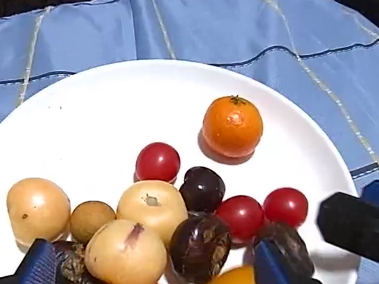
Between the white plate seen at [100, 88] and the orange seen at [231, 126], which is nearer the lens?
The orange.
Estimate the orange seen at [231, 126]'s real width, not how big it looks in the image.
About 4.4 cm.
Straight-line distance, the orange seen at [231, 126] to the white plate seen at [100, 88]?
About 11.3 cm.
